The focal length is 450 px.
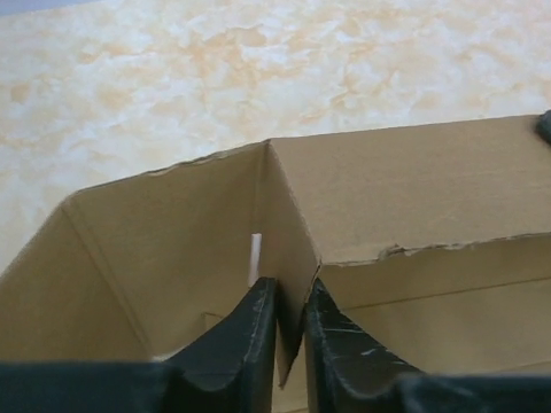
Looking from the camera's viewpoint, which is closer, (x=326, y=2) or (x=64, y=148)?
(x=64, y=148)

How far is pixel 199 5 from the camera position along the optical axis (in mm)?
435

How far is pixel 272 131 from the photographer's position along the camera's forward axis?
0.374m

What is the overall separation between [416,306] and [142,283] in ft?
0.641

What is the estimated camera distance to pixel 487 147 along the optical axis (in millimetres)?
150

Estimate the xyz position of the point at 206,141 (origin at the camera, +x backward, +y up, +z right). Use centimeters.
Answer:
(-36.3, 5.1, -5.5)

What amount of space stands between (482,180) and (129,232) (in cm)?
12.2

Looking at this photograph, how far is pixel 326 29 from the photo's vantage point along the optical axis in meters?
0.438

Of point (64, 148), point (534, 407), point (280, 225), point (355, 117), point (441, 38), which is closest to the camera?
point (534, 407)

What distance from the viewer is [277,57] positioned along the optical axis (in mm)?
414

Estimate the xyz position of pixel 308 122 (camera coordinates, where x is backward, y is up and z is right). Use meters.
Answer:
(-0.383, 0.071, 0.028)

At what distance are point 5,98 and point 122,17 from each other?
12.6 centimetres

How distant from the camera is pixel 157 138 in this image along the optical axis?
36.0cm

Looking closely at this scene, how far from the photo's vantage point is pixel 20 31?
397 mm

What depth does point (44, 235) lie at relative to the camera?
0.137 metres

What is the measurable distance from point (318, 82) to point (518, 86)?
0.197 metres

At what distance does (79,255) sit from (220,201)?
2.08 inches

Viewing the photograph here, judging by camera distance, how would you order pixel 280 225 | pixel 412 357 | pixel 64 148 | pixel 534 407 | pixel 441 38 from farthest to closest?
pixel 441 38 > pixel 64 148 > pixel 412 357 > pixel 280 225 > pixel 534 407

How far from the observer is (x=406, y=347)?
291 millimetres

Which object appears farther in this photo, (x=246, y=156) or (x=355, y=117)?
(x=355, y=117)

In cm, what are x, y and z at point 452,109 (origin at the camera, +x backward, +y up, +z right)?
(-40.8, 8.8, 16.1)

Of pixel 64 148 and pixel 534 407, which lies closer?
pixel 534 407

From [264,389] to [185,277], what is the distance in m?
0.104
